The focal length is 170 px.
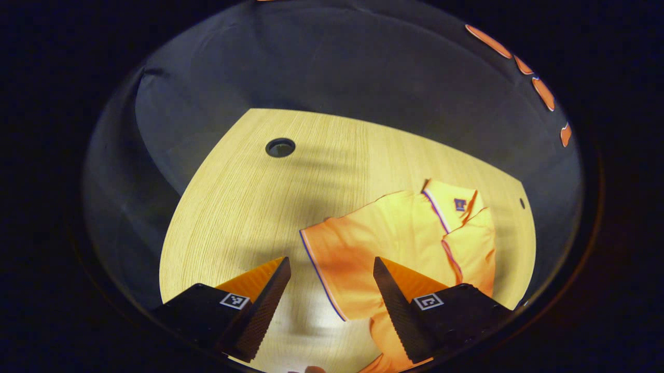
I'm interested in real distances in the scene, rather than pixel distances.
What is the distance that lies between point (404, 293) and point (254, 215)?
0.683 ft

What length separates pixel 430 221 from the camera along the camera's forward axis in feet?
0.772

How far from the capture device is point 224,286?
0.256 feet

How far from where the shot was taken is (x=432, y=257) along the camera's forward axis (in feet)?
0.657

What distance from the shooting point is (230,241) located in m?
0.187

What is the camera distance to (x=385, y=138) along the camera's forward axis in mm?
340

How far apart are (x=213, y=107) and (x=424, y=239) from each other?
0.484 meters

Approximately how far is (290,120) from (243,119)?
0.403 feet

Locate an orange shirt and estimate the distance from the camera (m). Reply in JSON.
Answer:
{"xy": [393, 243], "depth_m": 0.212}

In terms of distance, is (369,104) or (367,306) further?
(369,104)

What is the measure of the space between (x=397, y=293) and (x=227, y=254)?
0.206 meters

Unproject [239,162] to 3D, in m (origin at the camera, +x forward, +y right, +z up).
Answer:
(0.260, -0.165, 0.057)

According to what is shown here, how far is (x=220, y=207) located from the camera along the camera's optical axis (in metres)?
0.211

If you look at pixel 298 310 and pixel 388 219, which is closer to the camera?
pixel 298 310

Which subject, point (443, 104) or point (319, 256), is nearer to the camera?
point (319, 256)

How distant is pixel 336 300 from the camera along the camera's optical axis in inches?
6.31

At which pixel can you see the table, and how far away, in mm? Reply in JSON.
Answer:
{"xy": [244, 207], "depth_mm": 217}

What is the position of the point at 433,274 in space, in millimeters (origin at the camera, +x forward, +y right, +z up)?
(184, 151, -142)

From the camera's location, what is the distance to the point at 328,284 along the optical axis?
6.77 inches
